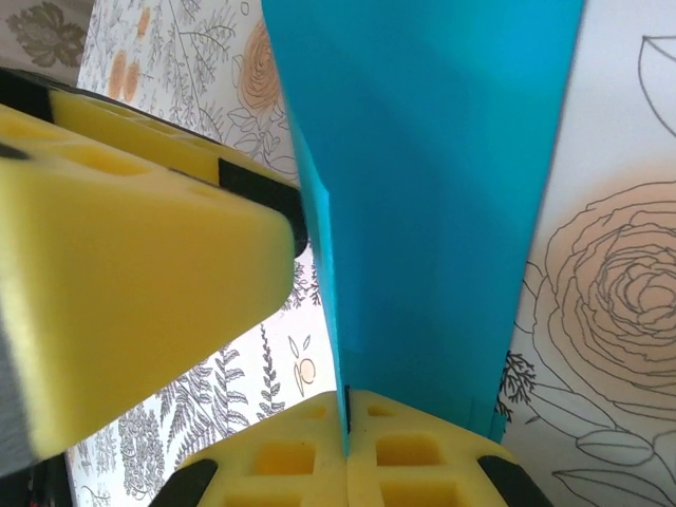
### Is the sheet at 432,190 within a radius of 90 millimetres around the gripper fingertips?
Yes.

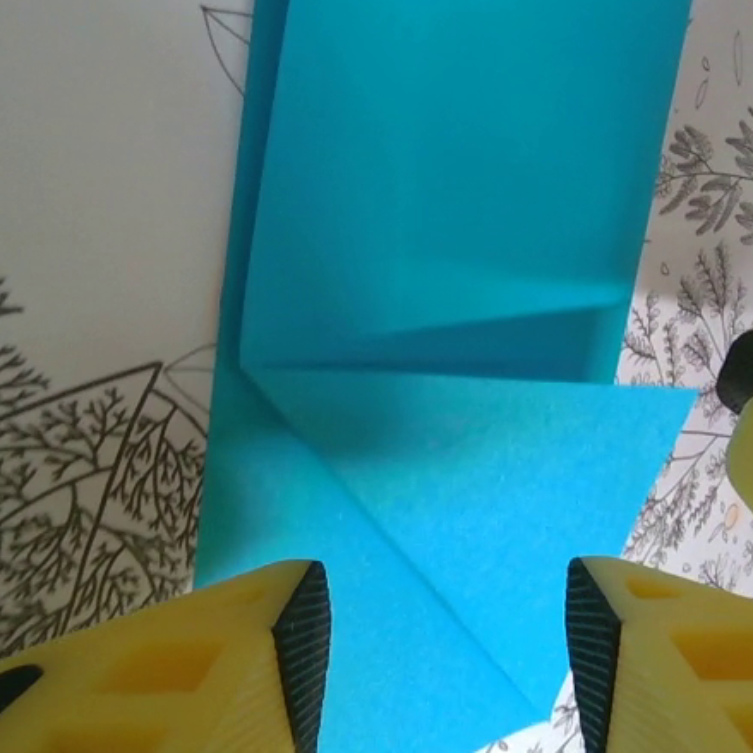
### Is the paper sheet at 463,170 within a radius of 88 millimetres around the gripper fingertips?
Yes.

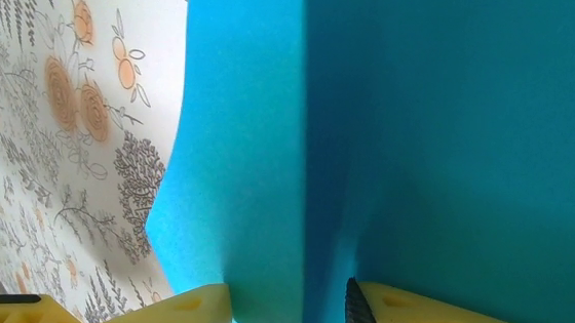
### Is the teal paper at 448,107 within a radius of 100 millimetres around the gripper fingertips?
Yes.

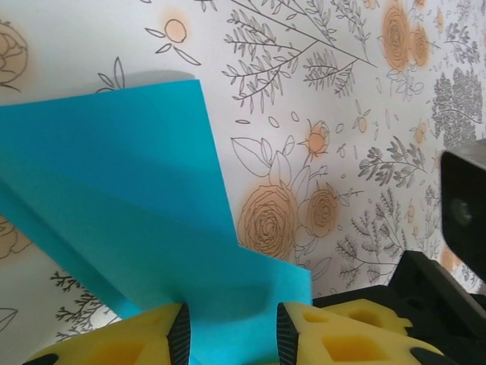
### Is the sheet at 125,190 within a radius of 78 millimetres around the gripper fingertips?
Yes.

